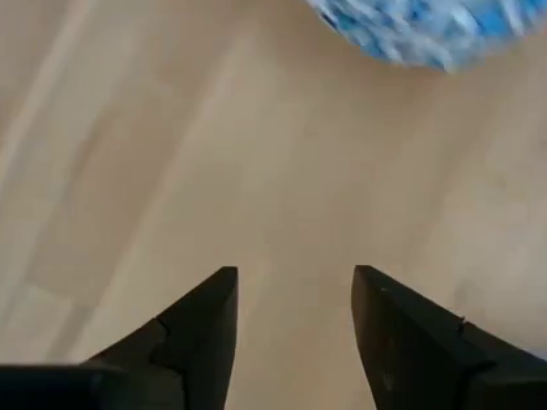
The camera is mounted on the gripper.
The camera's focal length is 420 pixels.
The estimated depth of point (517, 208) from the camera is 337 mm.
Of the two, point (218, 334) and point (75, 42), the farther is point (75, 42).
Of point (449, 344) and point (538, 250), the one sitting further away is point (538, 250).
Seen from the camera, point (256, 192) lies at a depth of 284 mm.
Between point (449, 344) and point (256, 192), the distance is 225 mm.
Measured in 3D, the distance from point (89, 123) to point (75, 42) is 48 mm.
